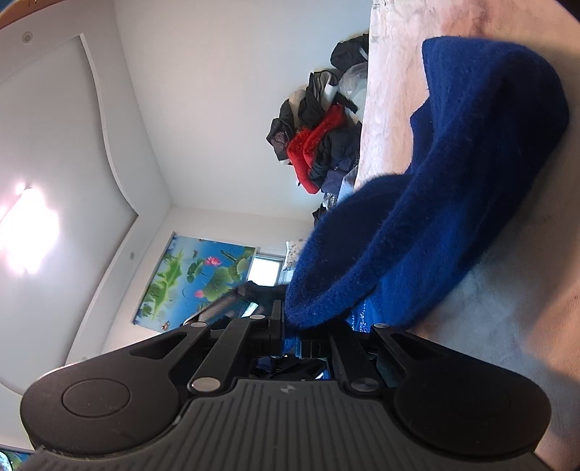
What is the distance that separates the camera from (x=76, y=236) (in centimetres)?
209.3

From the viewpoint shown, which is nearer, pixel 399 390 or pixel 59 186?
pixel 399 390

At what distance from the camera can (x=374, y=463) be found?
0.03m

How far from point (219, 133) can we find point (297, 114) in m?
1.04

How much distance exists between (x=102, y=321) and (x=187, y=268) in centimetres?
125.7

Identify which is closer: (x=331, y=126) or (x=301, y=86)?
(x=331, y=126)

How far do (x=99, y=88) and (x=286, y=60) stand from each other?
1.81m

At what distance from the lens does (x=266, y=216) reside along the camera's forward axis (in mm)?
3477

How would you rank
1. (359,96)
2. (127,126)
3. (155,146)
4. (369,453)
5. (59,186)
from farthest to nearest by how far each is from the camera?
1. (155,146)
2. (127,126)
3. (59,186)
4. (359,96)
5. (369,453)

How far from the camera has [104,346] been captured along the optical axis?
96.42 inches

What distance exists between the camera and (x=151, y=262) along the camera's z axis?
3078 mm

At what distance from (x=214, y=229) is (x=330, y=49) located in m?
2.50

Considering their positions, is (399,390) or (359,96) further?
(359,96)

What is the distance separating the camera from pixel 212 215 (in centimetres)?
349.3

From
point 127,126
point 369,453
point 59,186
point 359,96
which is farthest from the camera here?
point 127,126

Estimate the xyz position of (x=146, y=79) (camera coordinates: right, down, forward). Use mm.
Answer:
(-1454, -1677, 2098)

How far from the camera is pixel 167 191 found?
3364 millimetres

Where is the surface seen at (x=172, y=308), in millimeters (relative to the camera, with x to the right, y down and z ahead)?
(-1295, 735, 2759)

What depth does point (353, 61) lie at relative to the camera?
150.2 cm

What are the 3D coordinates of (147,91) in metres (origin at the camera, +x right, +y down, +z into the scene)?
(-1.477, -1.595, 2.209)

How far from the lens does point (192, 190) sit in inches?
129.62

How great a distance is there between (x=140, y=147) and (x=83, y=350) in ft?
7.87

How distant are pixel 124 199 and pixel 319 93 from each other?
2422mm
